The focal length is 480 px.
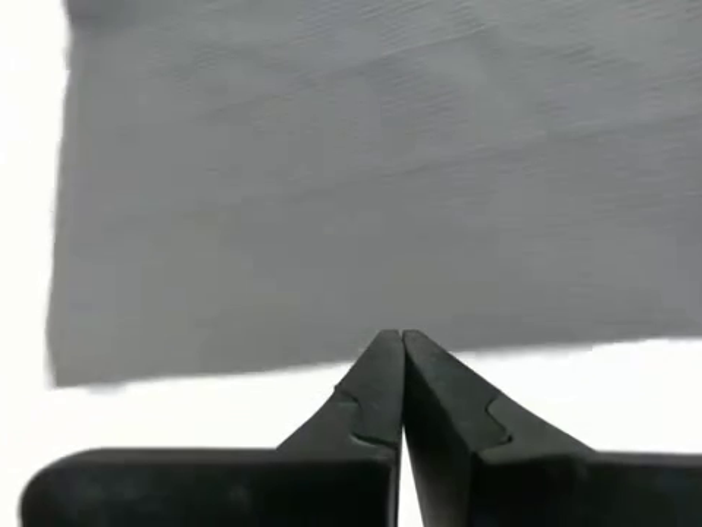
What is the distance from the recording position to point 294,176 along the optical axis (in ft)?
0.72

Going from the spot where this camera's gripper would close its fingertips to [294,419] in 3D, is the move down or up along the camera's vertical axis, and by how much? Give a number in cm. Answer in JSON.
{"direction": "down", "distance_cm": 4.7}

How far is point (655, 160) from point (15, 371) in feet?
1.08

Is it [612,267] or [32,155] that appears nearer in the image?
[612,267]

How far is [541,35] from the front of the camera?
0.19 metres

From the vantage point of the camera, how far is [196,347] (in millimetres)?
225

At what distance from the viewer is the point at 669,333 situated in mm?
158

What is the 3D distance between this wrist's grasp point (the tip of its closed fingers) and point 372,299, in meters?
0.09

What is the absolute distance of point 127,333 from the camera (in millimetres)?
242

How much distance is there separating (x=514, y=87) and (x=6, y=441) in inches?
12.35

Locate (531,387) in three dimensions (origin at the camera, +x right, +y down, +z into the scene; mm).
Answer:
(66, 45, 171)

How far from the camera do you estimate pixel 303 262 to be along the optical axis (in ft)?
0.69

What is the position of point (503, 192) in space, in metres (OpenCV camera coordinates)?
(0.060, -0.028, 0.186)

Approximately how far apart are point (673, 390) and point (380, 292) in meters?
0.11

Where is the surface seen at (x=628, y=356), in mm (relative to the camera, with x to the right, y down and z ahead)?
(96, 32, 161)

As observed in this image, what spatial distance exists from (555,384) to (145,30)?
0.28m

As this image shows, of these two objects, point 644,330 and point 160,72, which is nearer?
point 644,330

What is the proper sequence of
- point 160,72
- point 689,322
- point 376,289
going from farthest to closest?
point 160,72, point 376,289, point 689,322

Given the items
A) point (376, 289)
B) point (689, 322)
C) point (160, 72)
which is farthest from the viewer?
point (160, 72)

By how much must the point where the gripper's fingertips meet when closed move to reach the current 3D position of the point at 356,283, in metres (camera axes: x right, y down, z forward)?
(-0.010, -0.011, 0.092)

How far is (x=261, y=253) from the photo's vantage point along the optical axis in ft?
0.72

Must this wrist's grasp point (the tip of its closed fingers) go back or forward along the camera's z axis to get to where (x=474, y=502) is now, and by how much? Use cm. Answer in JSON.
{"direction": "back", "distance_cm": 5.0}

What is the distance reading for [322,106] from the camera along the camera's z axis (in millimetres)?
221

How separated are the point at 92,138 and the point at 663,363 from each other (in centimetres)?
29.9

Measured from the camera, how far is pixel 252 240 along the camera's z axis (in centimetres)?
22.3

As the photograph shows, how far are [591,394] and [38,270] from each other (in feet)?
0.94

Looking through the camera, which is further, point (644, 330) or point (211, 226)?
point (211, 226)
